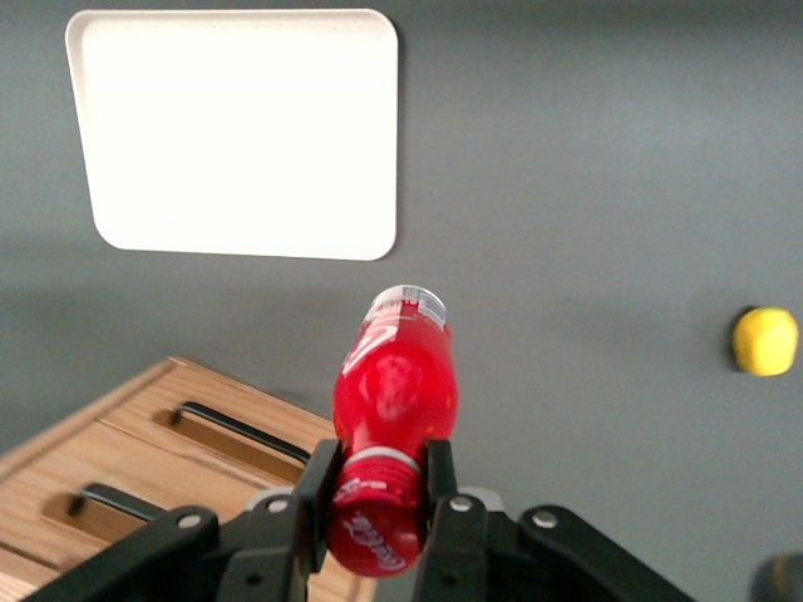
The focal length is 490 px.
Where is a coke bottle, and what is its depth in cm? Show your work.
Pixel: (395, 390)
Edges: (335, 429), (449, 434)
Span in pixels = sqrt((449 - 335)^2 + (434 - 429)^2) = 114 px
Real span: about 3.9 cm
Distance from the camera = focal length * real span / span in pixels = 490 * 3.9 / 114 = 16.8 cm
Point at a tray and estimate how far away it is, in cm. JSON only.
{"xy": [240, 126], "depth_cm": 55.3}
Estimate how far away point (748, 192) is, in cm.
51.7
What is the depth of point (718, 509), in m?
0.628
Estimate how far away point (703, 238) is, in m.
0.535
